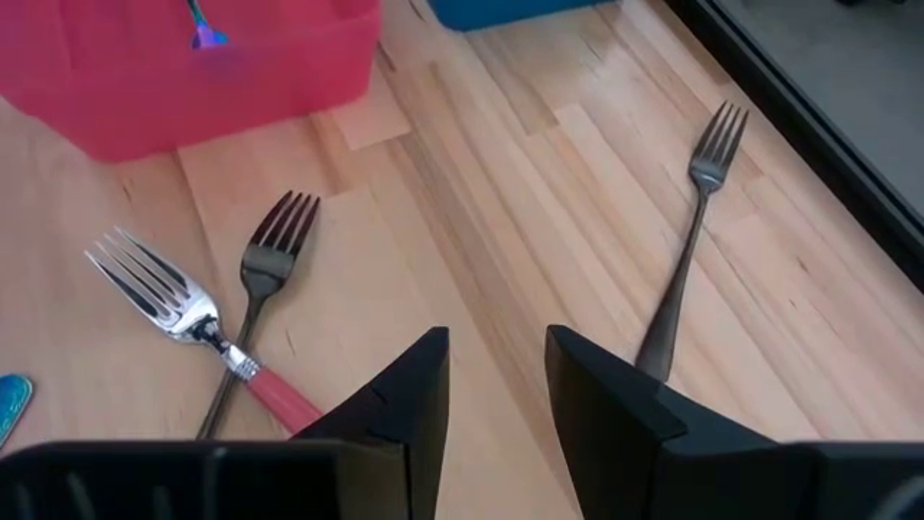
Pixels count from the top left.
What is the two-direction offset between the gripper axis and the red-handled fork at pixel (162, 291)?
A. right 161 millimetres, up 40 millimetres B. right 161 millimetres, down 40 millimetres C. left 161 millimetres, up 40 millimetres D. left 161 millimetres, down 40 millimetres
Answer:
D
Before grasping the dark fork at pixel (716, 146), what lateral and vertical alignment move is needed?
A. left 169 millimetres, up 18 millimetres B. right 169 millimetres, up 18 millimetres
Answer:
B
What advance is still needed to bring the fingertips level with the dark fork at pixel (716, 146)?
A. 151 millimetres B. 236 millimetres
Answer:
B
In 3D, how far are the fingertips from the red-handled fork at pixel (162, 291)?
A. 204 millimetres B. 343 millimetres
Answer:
A
